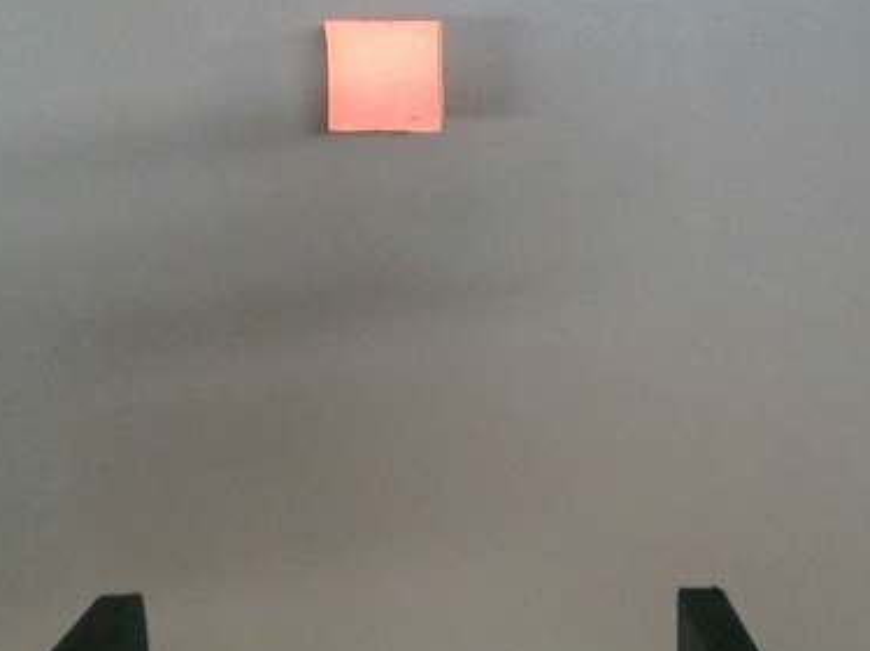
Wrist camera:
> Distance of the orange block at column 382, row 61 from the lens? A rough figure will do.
about 50 centimetres
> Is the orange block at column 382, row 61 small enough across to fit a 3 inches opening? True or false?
true
